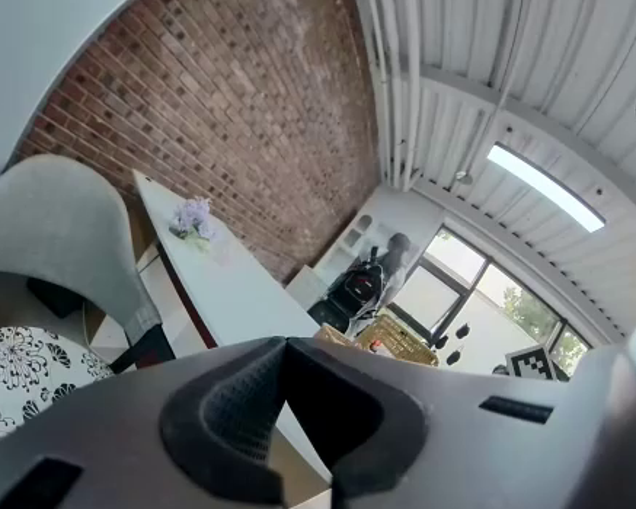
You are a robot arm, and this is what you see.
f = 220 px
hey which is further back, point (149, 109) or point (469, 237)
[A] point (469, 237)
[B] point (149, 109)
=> [A] point (469, 237)
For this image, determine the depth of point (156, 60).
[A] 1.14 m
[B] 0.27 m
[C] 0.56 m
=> [C] 0.56 m
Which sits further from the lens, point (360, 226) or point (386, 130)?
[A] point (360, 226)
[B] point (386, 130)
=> [A] point (360, 226)
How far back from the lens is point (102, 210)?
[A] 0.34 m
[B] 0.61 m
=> [A] 0.34 m
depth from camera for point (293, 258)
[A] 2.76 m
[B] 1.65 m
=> [A] 2.76 m
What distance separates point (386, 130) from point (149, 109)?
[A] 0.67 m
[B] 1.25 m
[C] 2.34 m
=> [C] 2.34 m
